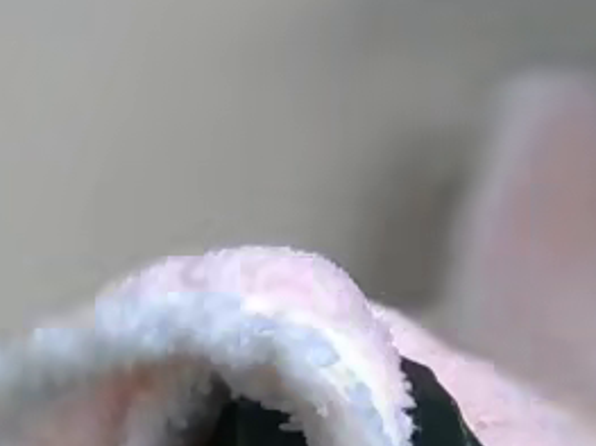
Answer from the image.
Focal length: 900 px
The image puts pixel <225, 302> at a depth of 7.0 centimeters.
The image puts pixel <386, 388> at a depth of 6.8 centimeters.
The image puts pixel <443, 408> at a depth of 7.1 centimeters.
The image puts pixel <193, 309> at a depth of 7.0 centimeters.
The image puts pixel <365, 372> at a depth of 6.8 centimeters.
